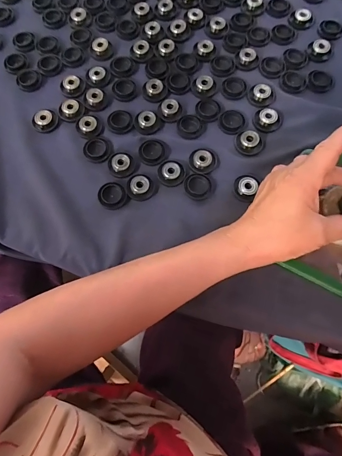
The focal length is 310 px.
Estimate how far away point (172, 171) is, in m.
0.367
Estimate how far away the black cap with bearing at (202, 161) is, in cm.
37.5
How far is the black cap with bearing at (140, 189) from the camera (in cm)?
36.6
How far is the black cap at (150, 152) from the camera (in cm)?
38.2
